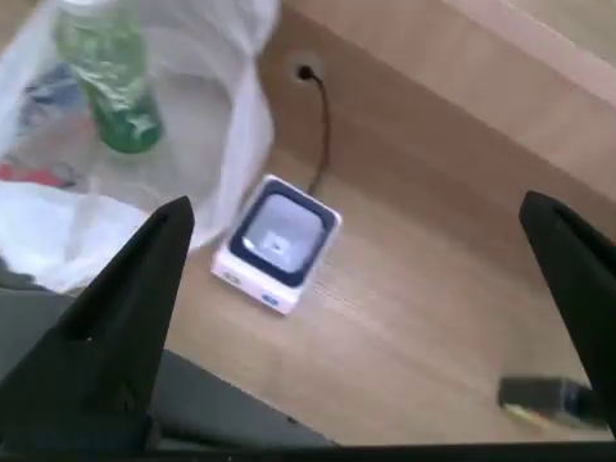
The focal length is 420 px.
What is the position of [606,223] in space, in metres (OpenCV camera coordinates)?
(0.416, -0.010, 0.563)

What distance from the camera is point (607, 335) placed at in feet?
0.278

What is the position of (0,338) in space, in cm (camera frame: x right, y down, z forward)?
(-68.0, 23.8, 94.2)

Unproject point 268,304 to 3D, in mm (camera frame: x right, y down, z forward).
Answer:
(-42, 80, 457)

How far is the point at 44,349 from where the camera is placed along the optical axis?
75 millimetres

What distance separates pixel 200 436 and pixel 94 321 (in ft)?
3.474

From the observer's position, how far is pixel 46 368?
7.2 centimetres

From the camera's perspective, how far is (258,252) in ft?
1.499

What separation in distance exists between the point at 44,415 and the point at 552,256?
11.3 centimetres

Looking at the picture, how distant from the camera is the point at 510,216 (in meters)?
0.558

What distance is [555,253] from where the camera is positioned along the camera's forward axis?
10.4cm

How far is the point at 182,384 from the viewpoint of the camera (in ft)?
3.303

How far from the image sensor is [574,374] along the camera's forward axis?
0.524m

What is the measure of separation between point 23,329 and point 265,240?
0.797m

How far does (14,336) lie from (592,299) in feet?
3.737

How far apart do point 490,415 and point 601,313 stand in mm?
474

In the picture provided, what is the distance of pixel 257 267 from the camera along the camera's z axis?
450 millimetres
